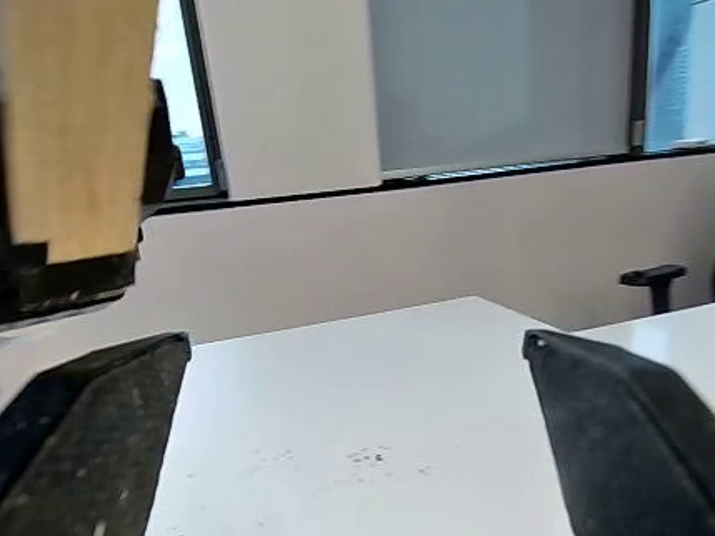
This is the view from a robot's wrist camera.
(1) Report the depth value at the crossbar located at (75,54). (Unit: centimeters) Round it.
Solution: approx. 10 centimeters
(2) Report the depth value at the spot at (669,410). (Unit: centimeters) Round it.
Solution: approx. 6 centimeters
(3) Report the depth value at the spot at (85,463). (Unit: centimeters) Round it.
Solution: approx. 7 centimeters
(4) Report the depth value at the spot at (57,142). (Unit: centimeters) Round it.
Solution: approx. 11 centimeters
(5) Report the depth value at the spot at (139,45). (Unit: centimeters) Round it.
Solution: approx. 10 centimeters
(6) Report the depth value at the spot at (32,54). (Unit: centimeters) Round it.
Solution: approx. 10 centimeters
